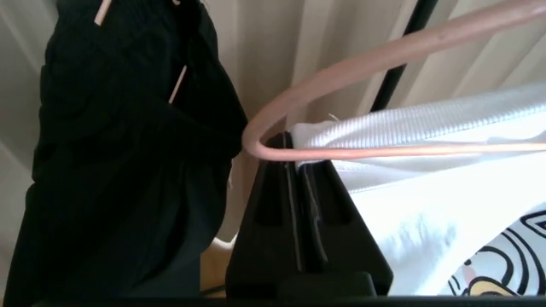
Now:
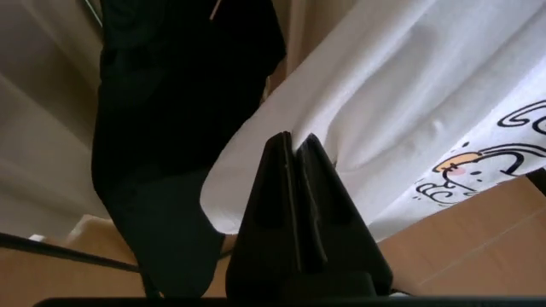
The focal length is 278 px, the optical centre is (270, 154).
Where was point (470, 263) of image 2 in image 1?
out of view
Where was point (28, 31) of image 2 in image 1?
[34, 78]
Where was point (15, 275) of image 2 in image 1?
out of view
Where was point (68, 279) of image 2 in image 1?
out of view
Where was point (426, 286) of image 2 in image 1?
out of view
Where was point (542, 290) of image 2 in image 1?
out of view
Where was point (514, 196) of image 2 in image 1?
out of view
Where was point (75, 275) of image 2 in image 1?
out of view
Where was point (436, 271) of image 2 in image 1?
out of view
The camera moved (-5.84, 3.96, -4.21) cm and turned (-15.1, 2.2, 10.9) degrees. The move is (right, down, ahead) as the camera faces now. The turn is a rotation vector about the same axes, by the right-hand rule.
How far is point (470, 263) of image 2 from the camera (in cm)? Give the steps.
In image 1: out of view, so can't triangulate
Depth ≈ 112.2 cm
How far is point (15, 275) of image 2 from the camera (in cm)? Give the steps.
In image 1: out of view, so can't triangulate
Depth ≈ 117.4 cm
